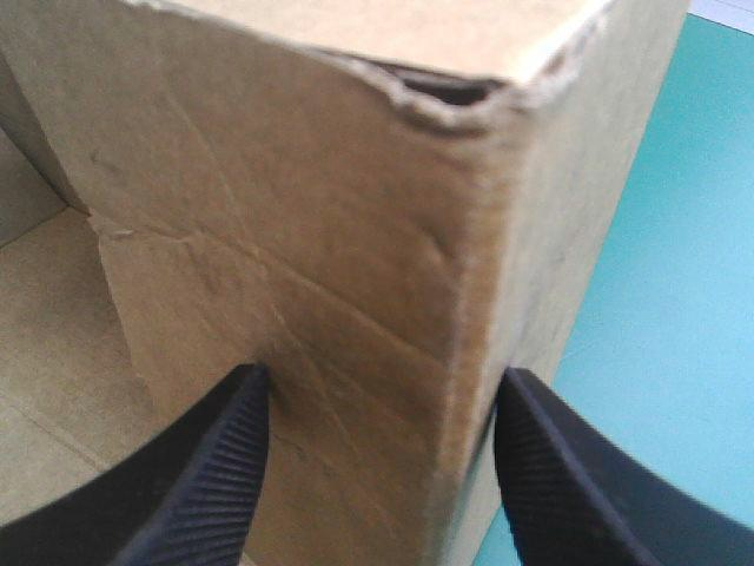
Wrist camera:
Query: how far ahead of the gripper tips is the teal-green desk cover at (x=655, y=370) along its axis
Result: 0.101 m
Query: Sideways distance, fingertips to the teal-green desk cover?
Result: Right by 0.110 m
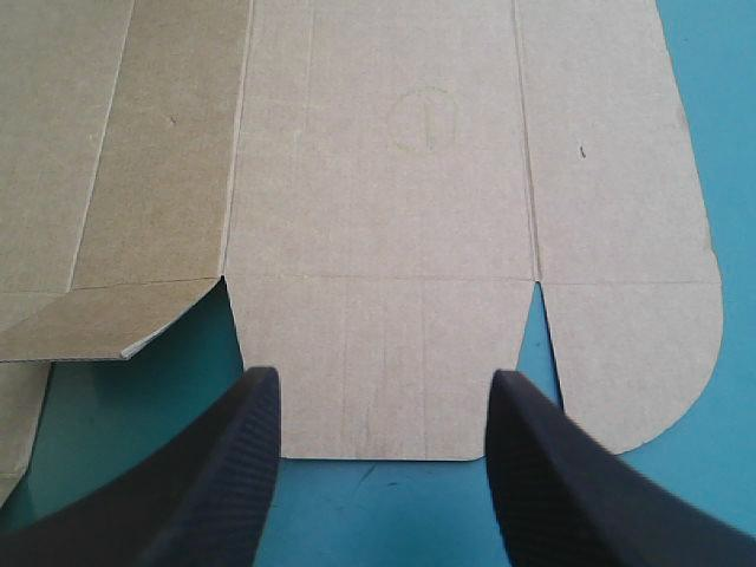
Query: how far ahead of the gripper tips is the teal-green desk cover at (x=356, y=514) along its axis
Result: 0.129 m
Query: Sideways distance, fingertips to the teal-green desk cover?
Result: Left by 0.012 m
